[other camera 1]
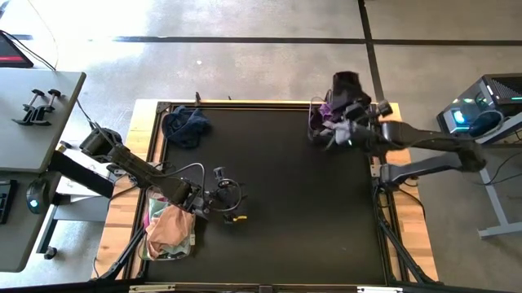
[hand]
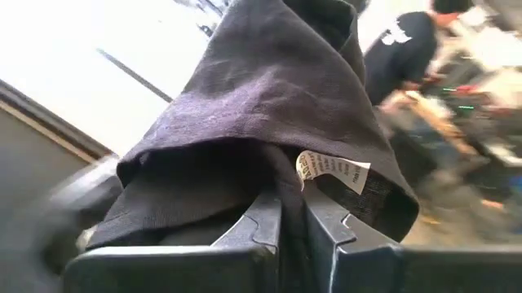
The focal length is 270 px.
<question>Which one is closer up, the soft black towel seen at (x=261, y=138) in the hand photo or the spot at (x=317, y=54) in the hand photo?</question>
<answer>The soft black towel seen at (x=261, y=138) in the hand photo.</answer>
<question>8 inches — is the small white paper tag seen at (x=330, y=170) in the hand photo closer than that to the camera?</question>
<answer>Yep.</answer>
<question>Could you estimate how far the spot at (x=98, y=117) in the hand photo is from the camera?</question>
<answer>17.7 inches.</answer>
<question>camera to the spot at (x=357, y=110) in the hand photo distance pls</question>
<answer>5.0 inches.</answer>
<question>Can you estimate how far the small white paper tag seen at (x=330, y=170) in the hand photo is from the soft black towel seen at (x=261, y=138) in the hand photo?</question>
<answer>1.4 inches.</answer>
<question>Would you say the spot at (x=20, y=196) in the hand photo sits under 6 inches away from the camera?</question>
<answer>Nope.</answer>
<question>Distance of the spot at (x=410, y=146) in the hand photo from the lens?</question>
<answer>119.0 inches.</answer>
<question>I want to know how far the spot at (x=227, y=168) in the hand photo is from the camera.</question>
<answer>4.5 inches.</answer>
